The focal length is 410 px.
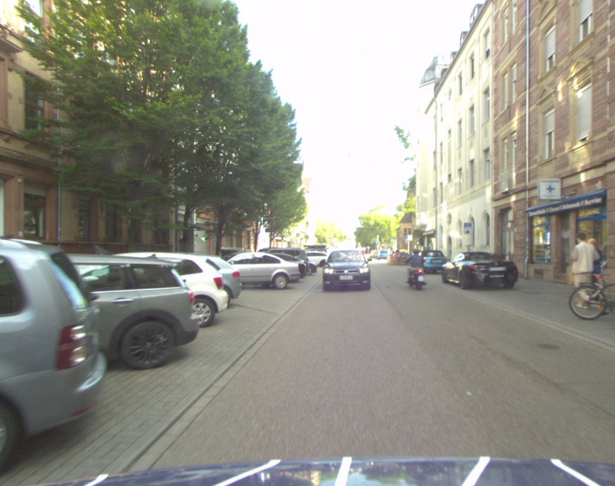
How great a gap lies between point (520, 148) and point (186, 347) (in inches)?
712

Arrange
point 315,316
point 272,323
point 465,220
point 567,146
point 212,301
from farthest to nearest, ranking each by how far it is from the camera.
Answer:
point 465,220, point 567,146, point 315,316, point 272,323, point 212,301

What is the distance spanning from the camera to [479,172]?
24756 millimetres

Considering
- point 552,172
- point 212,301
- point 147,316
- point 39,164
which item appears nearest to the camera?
point 147,316

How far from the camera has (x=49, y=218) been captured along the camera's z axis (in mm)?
17436

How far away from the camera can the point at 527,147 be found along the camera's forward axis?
17.6 metres

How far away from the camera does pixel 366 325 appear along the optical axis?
875 cm

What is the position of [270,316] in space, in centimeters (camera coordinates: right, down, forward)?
(-86, 189, 1058)

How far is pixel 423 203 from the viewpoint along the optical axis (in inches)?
1651

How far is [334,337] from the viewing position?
25.5ft

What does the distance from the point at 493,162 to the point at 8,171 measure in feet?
71.3

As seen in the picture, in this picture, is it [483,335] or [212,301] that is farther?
[212,301]

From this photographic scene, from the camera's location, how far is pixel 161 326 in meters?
5.39

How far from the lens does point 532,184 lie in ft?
56.4

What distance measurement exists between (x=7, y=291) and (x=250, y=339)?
5.08m

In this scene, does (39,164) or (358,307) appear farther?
(39,164)

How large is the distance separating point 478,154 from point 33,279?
26.0 m

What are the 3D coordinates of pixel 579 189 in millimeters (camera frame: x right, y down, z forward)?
(9665, -1898, 13461)

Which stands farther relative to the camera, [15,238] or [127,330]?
[15,238]

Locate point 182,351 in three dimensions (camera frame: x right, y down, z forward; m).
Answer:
(-1.58, 1.43, 5.52)

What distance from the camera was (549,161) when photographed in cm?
1560

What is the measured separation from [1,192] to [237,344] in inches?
509

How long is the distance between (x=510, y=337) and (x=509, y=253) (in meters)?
14.5
